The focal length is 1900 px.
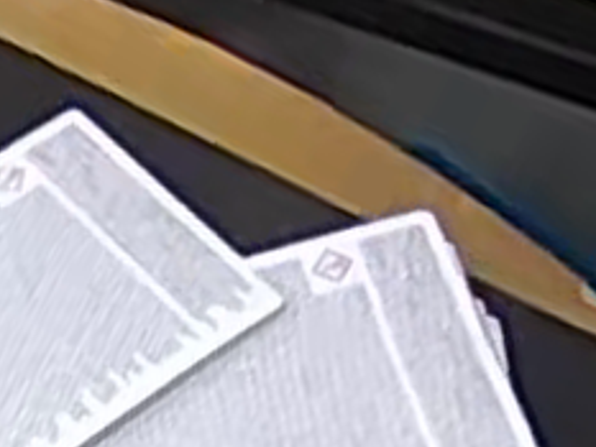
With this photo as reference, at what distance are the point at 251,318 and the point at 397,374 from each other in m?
0.049

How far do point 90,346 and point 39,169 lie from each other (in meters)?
0.077

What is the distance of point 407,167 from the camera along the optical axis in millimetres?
665

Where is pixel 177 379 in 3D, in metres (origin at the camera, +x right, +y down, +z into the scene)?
(-0.036, 0.046, 0.564)

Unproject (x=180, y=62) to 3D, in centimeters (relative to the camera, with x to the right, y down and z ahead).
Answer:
(-4.3, -5.8, 68.7)

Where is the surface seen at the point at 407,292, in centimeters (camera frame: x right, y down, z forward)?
(3.3, 2.1, 57.6)

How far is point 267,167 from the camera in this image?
0.665 meters

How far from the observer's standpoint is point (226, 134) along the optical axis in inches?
26.45

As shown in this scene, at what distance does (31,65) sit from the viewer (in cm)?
68.5

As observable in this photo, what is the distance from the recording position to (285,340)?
22.48 inches

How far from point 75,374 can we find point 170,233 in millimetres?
59

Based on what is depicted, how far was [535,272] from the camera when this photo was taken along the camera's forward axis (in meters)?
0.640

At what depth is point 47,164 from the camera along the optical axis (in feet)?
2.032

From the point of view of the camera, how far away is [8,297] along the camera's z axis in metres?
0.586

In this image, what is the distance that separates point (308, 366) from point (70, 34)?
0.186 m

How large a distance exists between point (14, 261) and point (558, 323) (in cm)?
17.8

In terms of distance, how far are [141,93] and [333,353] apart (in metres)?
0.155

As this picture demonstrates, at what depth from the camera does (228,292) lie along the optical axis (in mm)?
580
